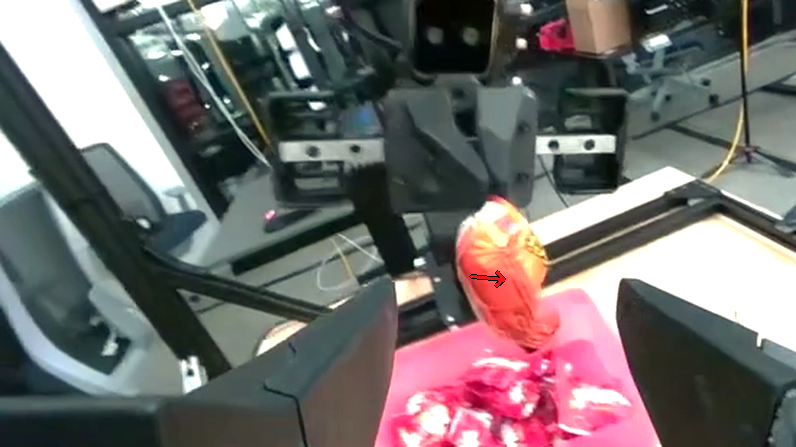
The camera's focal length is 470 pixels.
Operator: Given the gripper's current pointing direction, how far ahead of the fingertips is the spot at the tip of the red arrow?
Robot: 5.1 cm in the pointing direction.
